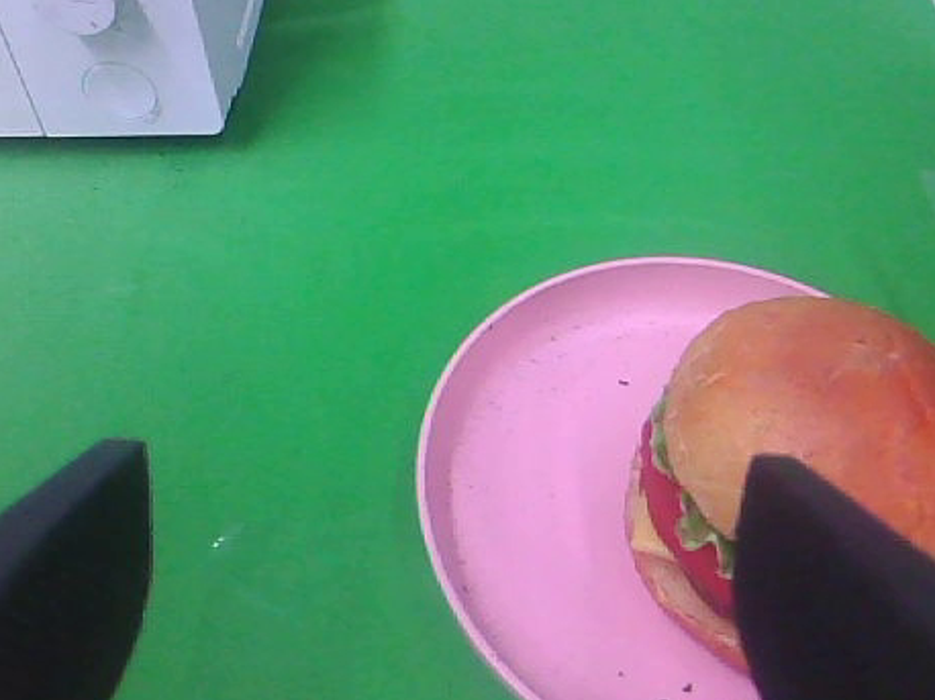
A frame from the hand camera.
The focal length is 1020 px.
To slide the burger to the horizontal centre of the photo, which way should it move, left or right? Answer: Left.
Switching sharp focus from the burger to the round white button @ (115, 86), should the focus distance move farther or nearer? Answer: Farther.
If the robot kept only the right half of the image, would the burger still be visible? Answer: Yes.
If a depth map placed the round white button @ (115, 86) at the distance where the burger really is, would the mapped distance for the round white button @ (115, 86) be too high or too low? Answer: Too low.
